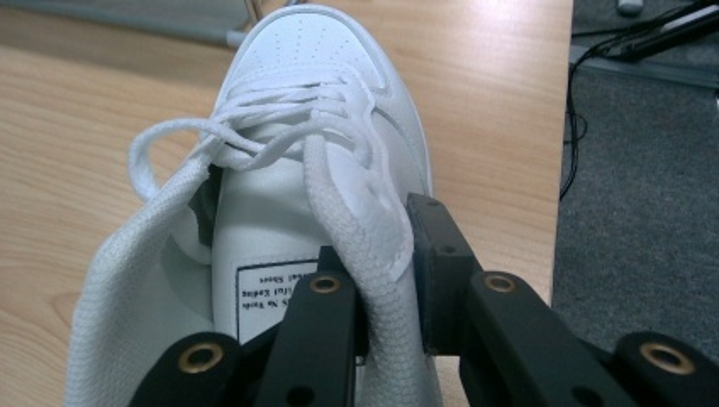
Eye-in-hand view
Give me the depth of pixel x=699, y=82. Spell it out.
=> One hundred five centimetres
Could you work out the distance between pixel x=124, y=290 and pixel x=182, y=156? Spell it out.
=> Seventeen centimetres
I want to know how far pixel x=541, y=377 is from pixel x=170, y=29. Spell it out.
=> Thirty-three centimetres
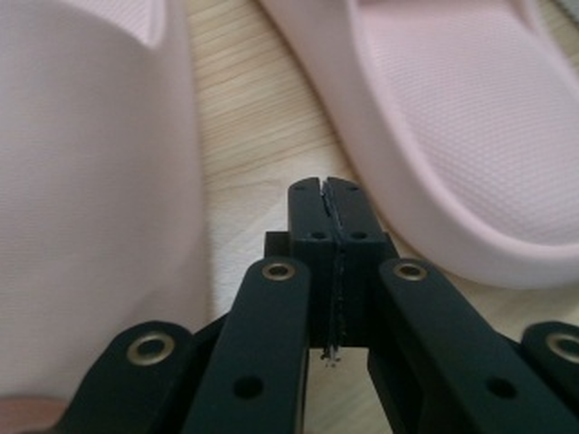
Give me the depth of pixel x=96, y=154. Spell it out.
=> Fourteen centimetres
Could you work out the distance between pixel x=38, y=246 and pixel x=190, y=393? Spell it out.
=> Nine centimetres
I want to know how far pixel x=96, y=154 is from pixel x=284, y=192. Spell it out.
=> Seven centimetres
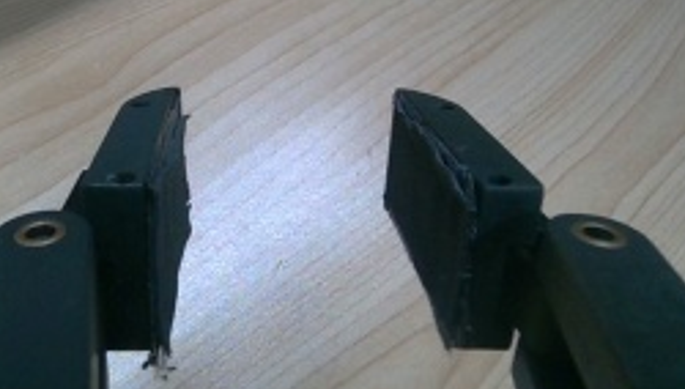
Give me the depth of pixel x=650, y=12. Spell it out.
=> Twenty-six centimetres
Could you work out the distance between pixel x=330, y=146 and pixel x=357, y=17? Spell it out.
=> Six centimetres
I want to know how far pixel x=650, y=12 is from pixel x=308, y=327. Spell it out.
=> Twenty centimetres
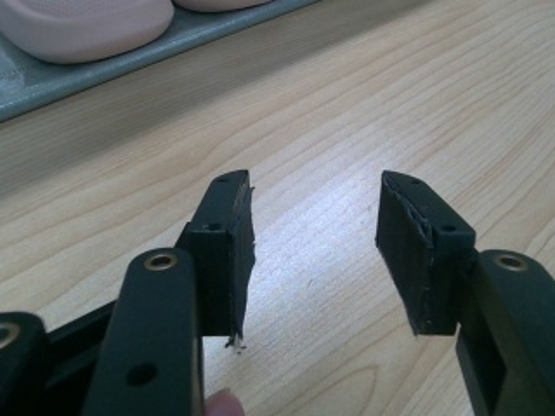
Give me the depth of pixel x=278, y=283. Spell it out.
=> Sixteen centimetres
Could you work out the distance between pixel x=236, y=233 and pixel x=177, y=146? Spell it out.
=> Twelve centimetres
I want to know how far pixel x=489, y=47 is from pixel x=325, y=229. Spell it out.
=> Twenty-one centimetres
